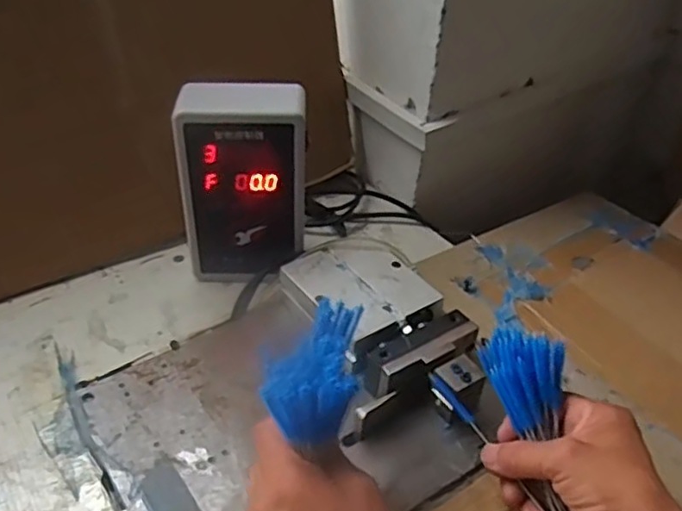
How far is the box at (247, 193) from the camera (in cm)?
58.9
